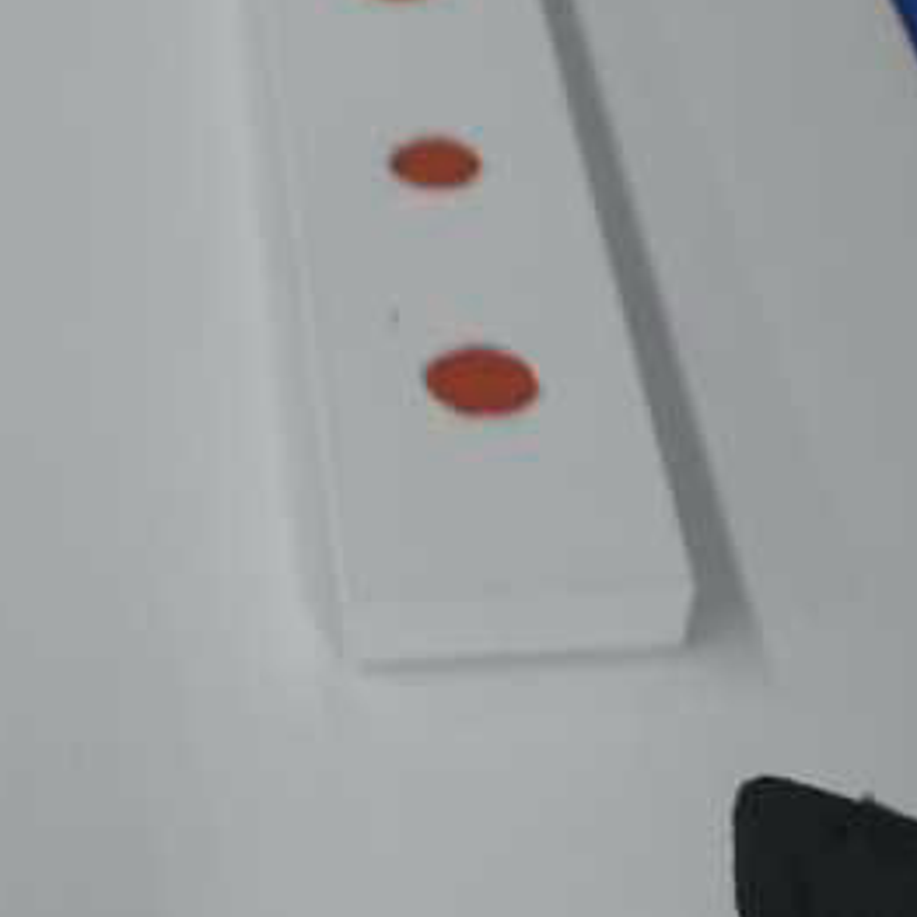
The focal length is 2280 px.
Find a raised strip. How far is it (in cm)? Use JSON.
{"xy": [512, 565], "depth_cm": 36.3}
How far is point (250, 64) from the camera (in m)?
0.473
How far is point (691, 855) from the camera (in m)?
0.350
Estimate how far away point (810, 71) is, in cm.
48.3
